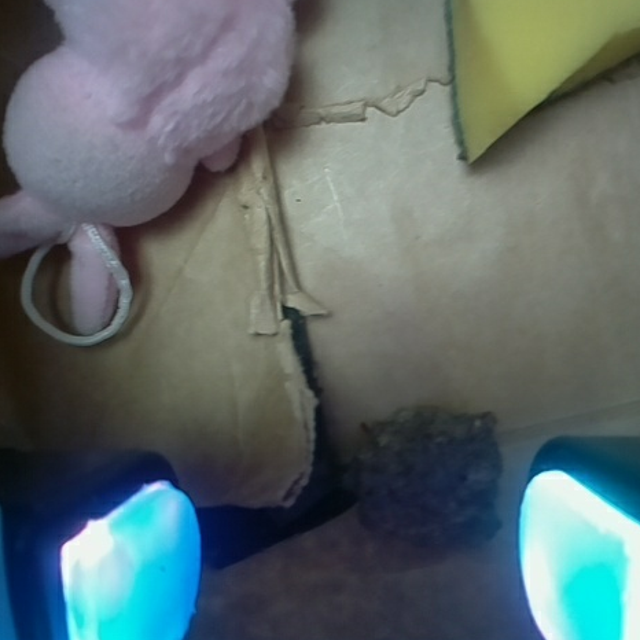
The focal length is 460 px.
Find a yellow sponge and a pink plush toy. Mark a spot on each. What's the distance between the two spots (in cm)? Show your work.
Yellow sponge: at (558, 46), depth ≈ 8.2 cm
Pink plush toy: at (146, 109), depth ≈ 8.0 cm
Difference across the image ≈ 7.8 cm
Depth difference = 8.2 − 8.0 = 0.2 cm
Straight-line distance = √(difference across the image² + depth difference²) = √(7.8² + 0.2²) = 7.8 cm
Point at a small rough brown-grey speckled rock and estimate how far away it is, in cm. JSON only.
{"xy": [425, 471], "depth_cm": 9.8}
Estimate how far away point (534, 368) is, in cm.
11.9
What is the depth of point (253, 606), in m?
0.114
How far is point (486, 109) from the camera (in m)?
0.093
